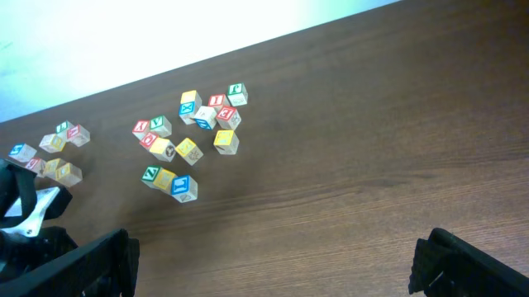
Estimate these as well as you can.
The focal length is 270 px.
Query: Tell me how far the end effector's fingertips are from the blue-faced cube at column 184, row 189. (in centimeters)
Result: approx. 34.3 centimeters
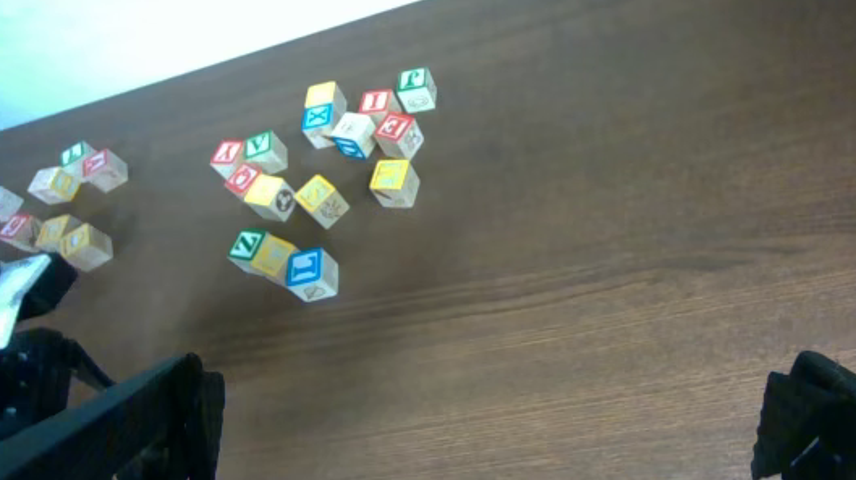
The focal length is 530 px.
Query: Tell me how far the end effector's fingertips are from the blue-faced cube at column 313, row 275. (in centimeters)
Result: approx. 34.3 centimeters
